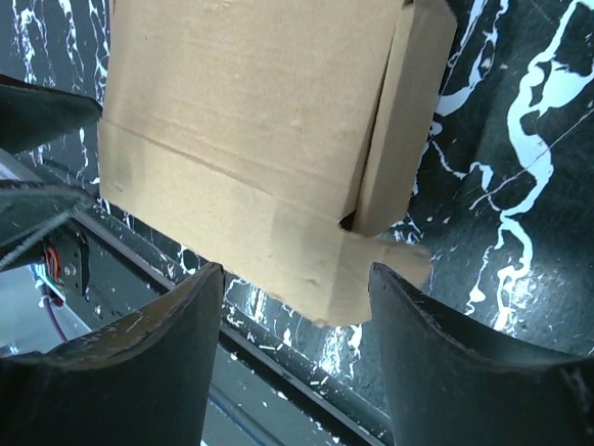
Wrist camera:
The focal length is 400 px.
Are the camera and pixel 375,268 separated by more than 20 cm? No
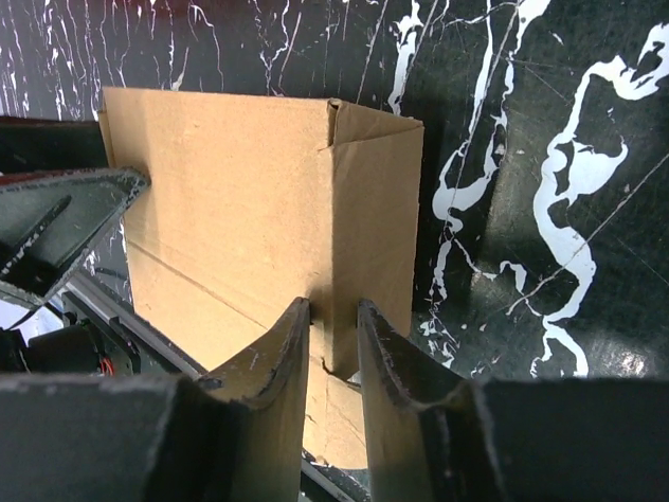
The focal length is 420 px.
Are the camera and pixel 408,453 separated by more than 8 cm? No
